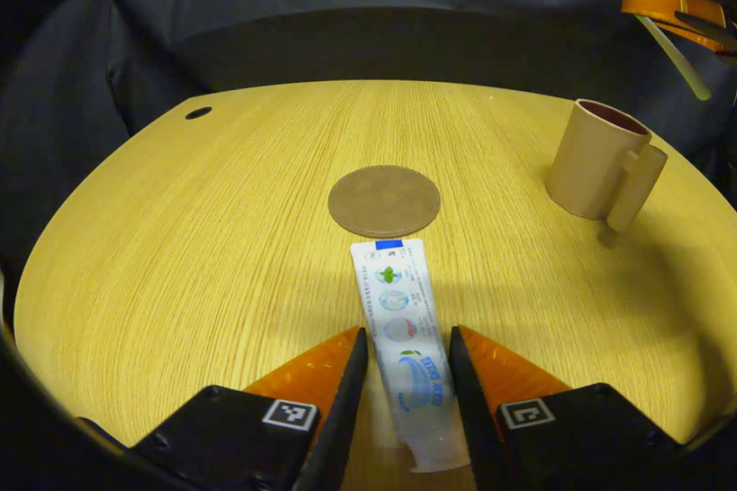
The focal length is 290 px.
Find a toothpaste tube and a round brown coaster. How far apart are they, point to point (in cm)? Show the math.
Toothpaste tube: pixel (412, 339), depth ≈ 13.7 cm
Round brown coaster: pixel (384, 201), depth ≈ 22.8 cm
Difference in the image plane ≈ 8.9 cm
Depth difference = 22.8 - 13.7 = 9.1 cm
Total distance = √(difference in the image plane² + depth difference²) = √(8.9² + 9.1²) = 12.7 cm
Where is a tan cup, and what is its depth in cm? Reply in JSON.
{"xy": [608, 160], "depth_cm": 17.9}
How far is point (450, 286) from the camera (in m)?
0.173
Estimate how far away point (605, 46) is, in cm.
38.5
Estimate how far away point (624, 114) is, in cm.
19.3
